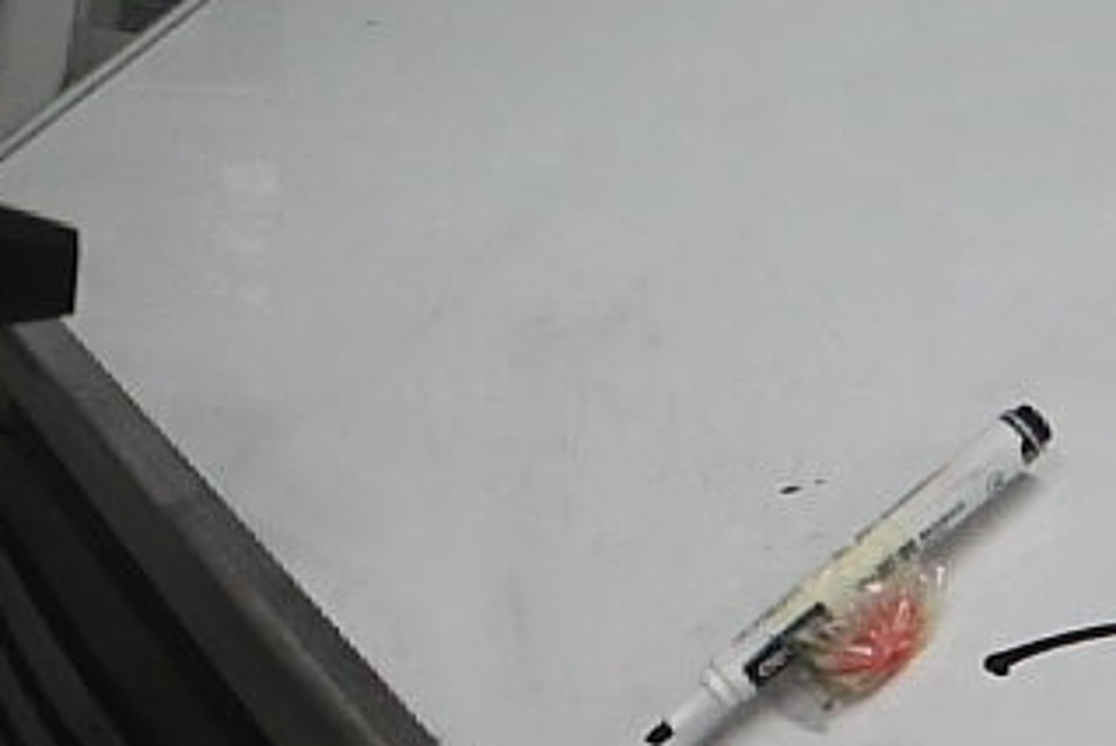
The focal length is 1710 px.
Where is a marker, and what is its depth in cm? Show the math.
Pixel: (939, 506)
Opposite edges: (649, 745), (1040, 420)
Apparent size = √((1040 - 649)² + (745 - 420)²) = 508 px
Actual size ≈ 13.7 cm
Distance from the camera = focal length · actual size / apparent size = 1710 · 13.7 / 508 = 46.1 cm
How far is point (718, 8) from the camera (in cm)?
71.2
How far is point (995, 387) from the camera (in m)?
0.508
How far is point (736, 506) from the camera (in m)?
0.520
